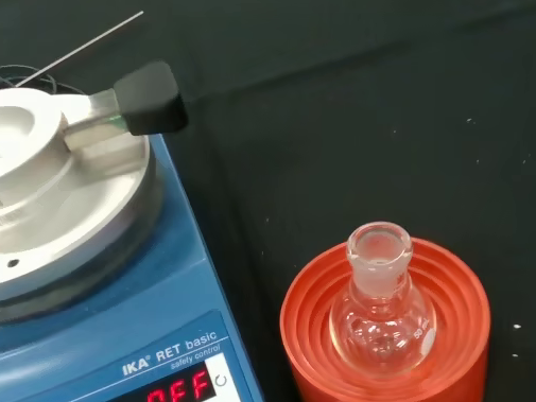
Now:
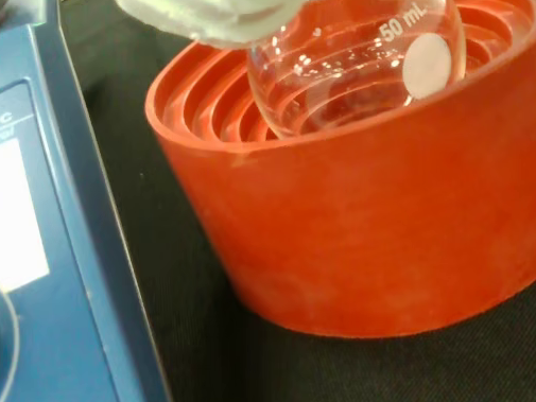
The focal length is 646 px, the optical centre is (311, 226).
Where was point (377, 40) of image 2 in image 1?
[400, 333]
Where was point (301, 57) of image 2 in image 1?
[364, 332]
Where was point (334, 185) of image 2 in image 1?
out of view
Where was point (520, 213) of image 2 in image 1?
out of view
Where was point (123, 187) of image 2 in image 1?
hidden
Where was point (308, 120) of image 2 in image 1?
[364, 361]
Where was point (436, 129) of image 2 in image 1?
out of view
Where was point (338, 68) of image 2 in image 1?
[380, 341]
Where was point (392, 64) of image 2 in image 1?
[406, 344]
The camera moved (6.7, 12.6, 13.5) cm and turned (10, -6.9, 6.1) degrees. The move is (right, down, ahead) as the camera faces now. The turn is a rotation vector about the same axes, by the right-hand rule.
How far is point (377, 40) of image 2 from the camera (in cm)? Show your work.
Same point in image 1: (400, 333)
Lens distortion: small
Corrected for the turn = (400, 333) rotated by (-10, 6.9, -6.1) degrees = (505, 443)
Disparity in y = 443 - 40 = 403 px
Pixels from centre = 443 - 226 = 217 px
Depth = (focal length * move down - pixels from centre * move ahead) / disparity = (646 * 12.6 - 217 * 13.5) / 403 = (8139.6 - 2929.5) / 403 = 5210.1 / 403 = 12.9 cm
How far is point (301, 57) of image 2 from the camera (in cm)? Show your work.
Same point in image 1: (364, 332)
Lens distortion: small
Corrected for the turn = (364, 332) rotated by (-10, 6.9, -6.1) degrees = (466, 445)
Disparity in y = 445 - 57 = 388 px
Pixels from centre = 445 - 226 = 219 px
Depth = (focal length * move down - pixels from centre * move ahead) / disparity = (646 * 12.6 - 219 * 13.5) / 388 = (8139.6 - 2956.5) / 388 = 5183.1 / 388 = 13.4 cm
